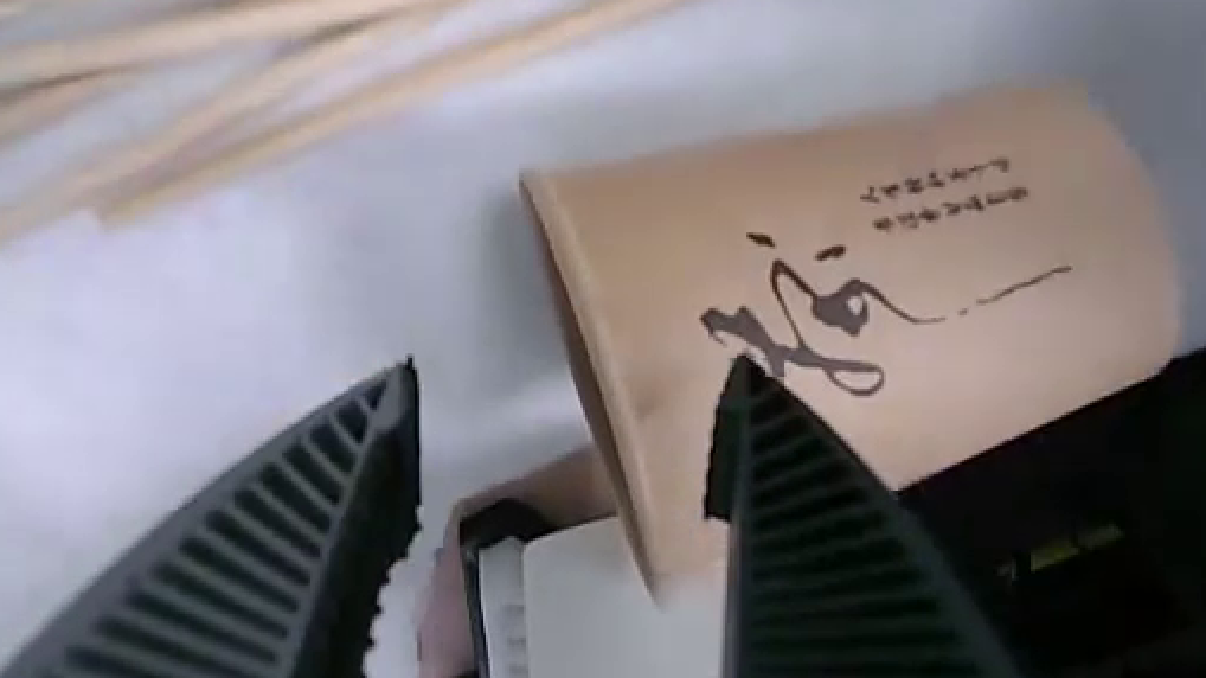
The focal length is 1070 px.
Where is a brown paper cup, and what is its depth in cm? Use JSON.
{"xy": [951, 271], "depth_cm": 15.7}
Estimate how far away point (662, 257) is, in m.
0.154
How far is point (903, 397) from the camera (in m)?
0.154
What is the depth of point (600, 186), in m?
0.165
